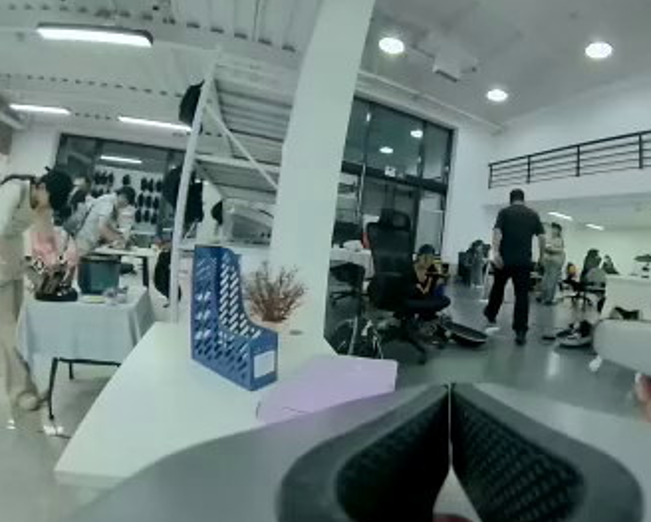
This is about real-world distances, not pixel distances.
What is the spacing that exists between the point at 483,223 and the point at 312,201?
23.817 feet

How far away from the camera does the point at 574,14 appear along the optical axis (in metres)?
3.056

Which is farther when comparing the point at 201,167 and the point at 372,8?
the point at 201,167

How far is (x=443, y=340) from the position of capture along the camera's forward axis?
8.120ft

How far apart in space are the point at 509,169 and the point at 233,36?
264.54 inches

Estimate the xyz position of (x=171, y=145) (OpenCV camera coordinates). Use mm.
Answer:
(-3195, -2181, 5982)

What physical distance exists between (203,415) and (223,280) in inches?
14.93

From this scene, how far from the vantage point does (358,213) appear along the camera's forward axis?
7.166 metres

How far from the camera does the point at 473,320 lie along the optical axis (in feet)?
10.823

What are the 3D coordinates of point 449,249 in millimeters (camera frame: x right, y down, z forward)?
(3111, -280, 7191)

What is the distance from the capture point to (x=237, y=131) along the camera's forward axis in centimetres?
242.9

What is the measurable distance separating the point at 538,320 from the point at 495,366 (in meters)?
1.950

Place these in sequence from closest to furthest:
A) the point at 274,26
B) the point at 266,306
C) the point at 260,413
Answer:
1. the point at 260,413
2. the point at 266,306
3. the point at 274,26

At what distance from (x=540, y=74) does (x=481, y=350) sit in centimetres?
667.7

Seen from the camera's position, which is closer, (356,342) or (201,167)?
(356,342)

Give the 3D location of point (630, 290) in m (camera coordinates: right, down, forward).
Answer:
(2.076, 0.275, 1.374)

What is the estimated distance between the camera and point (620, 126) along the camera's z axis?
3607 mm

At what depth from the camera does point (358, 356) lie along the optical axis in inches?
58.80

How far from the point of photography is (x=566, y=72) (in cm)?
437.0

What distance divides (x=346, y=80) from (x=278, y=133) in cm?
108.4

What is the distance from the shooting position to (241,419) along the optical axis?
2.021 ft

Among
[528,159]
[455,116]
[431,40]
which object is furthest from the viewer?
[455,116]

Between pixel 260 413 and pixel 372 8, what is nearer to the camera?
pixel 260 413
